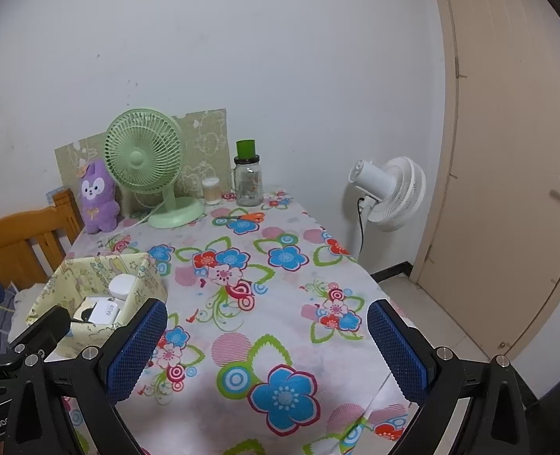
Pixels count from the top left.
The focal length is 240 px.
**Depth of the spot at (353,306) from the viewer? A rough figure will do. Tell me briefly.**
Depth: 36cm.

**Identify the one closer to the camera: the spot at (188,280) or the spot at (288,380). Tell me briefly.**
Going with the spot at (288,380).

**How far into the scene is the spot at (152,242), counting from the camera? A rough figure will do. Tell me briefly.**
Approximately 54cm.

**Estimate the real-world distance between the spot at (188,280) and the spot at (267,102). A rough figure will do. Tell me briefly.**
Approximately 58cm.

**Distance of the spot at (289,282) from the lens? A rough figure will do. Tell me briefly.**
Around 42cm.

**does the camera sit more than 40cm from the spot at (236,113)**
yes

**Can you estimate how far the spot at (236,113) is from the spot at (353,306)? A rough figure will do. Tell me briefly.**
roughly 63cm

